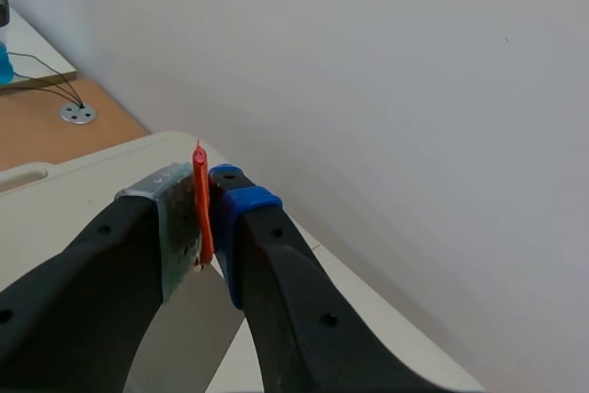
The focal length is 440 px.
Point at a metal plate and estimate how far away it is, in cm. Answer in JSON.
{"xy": [76, 114], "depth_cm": 94.8}
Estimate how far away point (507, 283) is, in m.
0.556
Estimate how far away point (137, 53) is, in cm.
91.2
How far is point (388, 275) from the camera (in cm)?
67.7
